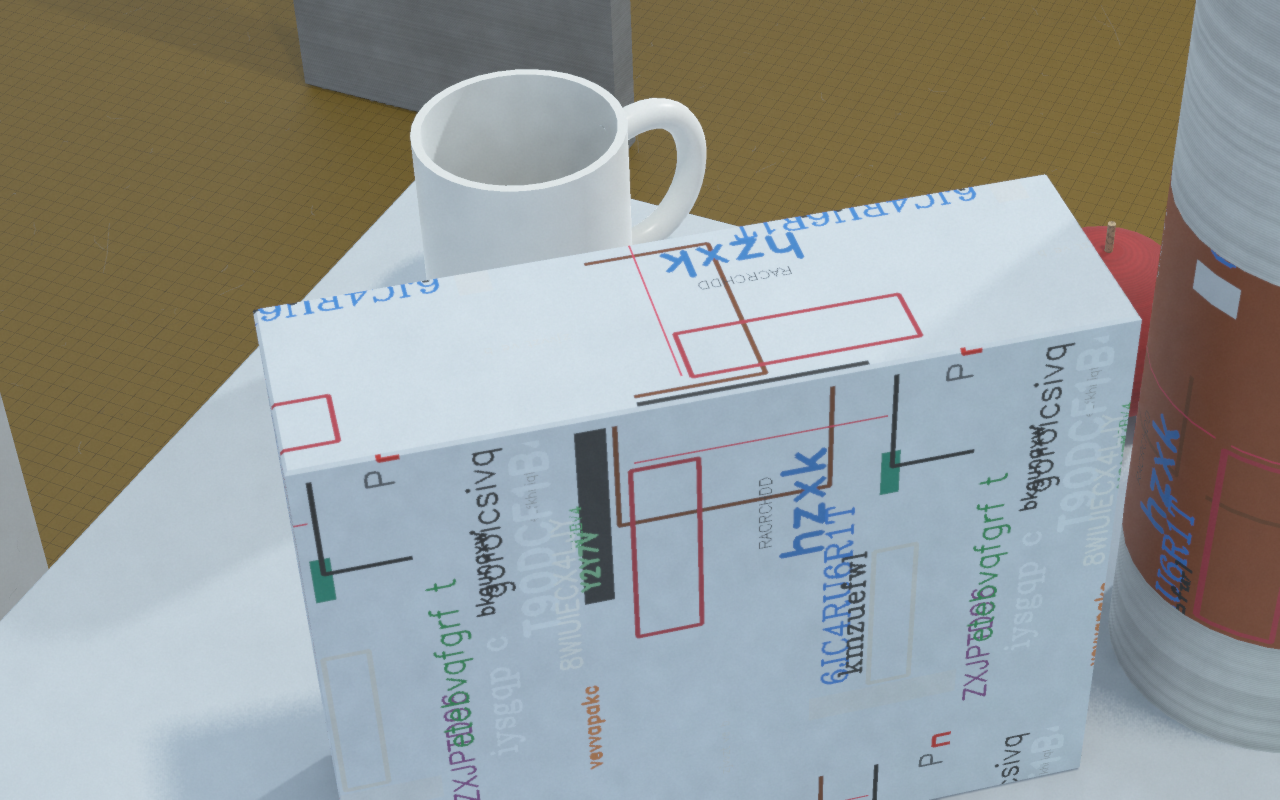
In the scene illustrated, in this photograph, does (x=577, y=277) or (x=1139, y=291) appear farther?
(x=1139, y=291)

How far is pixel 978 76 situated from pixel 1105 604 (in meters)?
1.688

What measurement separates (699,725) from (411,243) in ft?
0.960

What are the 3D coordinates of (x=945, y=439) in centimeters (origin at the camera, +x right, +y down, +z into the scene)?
(7.1, 0.9, 54.2)

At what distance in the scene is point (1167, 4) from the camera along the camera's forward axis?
94.70 inches

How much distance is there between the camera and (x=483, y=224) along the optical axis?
715 millimetres

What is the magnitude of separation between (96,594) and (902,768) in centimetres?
24.8

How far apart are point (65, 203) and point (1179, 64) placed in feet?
3.585

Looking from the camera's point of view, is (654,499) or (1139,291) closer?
(654,499)

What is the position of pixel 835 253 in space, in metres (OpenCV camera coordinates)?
(0.046, -0.035, 0.554)

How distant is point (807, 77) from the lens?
2.322 meters

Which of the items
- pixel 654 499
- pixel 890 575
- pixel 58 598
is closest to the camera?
pixel 654 499

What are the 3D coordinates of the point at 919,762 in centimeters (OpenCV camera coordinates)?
(7.4, 9.5, 61.5)

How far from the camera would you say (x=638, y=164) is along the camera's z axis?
7.271 ft

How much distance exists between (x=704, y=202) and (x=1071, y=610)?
5.228 feet

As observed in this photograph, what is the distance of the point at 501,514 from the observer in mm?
523

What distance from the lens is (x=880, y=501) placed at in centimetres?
55.0

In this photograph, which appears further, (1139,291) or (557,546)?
(1139,291)

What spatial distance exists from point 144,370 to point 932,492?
1535 mm

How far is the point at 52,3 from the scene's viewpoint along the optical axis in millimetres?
2476

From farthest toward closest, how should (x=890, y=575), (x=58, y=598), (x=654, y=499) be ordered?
(x=58, y=598), (x=890, y=575), (x=654, y=499)

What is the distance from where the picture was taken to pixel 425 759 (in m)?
0.568

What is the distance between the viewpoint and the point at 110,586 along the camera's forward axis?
699 millimetres
